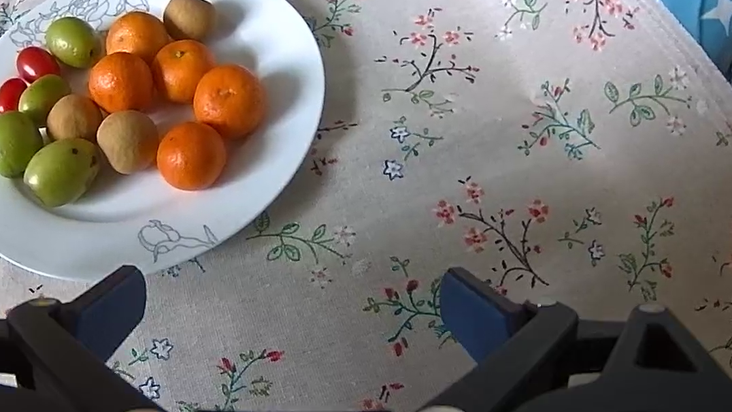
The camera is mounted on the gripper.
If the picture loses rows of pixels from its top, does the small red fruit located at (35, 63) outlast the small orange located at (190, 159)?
no

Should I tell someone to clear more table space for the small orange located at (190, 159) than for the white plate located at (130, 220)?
no

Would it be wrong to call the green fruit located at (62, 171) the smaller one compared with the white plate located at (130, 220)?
no

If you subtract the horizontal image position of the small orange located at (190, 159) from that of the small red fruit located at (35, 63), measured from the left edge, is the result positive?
no

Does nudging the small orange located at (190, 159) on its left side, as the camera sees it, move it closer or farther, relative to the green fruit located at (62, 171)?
farther

